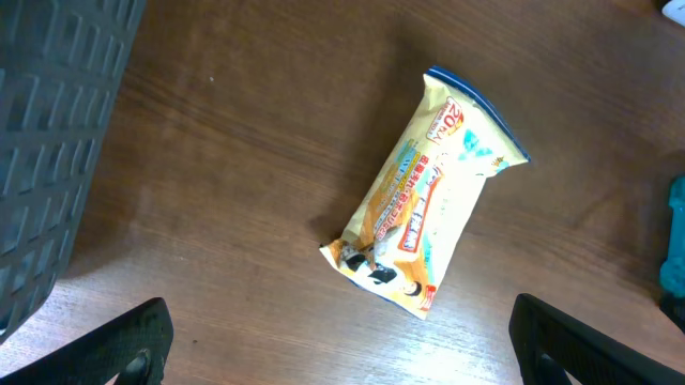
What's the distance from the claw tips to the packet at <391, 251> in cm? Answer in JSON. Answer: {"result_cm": 20.4}
